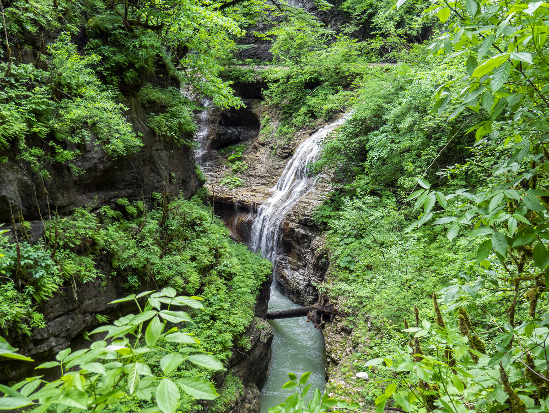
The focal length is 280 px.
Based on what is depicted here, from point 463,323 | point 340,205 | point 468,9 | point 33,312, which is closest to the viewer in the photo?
point 468,9

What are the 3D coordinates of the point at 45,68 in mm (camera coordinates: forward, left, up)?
(5090, 4215, 2531)

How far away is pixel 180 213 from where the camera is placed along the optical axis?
25.4 ft

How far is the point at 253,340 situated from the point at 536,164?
19.7 feet

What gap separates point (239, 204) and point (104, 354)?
13436mm

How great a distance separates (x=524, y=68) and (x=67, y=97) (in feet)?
22.1

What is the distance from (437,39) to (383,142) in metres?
7.93

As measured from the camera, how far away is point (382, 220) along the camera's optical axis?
8.00 m

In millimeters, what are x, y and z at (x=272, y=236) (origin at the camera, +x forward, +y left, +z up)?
(12133, 91, -1307)

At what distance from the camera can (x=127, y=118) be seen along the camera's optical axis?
7.03 m

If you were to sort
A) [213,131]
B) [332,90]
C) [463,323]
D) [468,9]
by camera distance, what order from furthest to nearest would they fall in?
[213,131], [332,90], [463,323], [468,9]

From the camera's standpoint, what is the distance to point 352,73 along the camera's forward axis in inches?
555

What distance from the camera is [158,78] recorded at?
8.75 m

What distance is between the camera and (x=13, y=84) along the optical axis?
4.43m

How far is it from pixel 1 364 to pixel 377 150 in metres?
9.69

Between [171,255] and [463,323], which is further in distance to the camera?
[171,255]

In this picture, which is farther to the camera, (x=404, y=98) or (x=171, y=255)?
(x=404, y=98)

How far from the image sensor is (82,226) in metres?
5.05

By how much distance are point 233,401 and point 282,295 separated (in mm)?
6286

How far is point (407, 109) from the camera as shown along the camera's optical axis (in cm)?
884

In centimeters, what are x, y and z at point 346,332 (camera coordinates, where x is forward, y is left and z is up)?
(677, -176, -308)

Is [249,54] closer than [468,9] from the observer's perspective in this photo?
No

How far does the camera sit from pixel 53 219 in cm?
477
